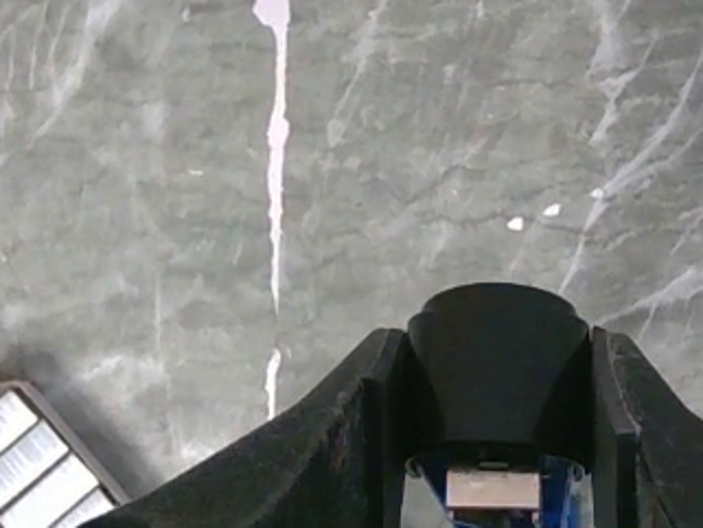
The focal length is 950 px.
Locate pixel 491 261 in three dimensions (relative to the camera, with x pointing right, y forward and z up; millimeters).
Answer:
(40, 267, 1)

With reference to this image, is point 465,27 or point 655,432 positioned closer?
point 655,432

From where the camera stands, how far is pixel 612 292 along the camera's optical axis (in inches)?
10.19

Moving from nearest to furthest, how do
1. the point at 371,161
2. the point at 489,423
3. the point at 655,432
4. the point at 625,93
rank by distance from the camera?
1. the point at 655,432
2. the point at 489,423
3. the point at 625,93
4. the point at 371,161

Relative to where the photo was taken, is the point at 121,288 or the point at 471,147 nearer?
the point at 471,147

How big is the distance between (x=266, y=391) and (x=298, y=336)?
0.020 meters

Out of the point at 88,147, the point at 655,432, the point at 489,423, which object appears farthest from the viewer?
the point at 88,147

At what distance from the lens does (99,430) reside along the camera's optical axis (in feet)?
1.016

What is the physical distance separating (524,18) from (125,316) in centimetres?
14.7

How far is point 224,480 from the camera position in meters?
0.092

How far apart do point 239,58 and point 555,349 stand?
6.58 inches

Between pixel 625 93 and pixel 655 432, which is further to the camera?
pixel 625 93

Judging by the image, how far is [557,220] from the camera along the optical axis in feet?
0.854

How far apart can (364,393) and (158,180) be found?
0.609 ft

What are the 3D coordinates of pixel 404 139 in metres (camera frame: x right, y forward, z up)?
(0.016, 0.269, 0.035)

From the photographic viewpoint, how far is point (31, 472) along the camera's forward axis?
1.018 ft

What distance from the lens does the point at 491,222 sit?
10.46 inches

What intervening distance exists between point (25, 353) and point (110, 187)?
5.9 centimetres

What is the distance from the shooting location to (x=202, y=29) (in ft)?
0.922

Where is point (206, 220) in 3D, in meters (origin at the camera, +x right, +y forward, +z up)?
(-0.040, 0.290, 0.013)

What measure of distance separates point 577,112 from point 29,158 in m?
0.162

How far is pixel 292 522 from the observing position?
0.280ft

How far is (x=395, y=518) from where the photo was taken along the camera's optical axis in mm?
140
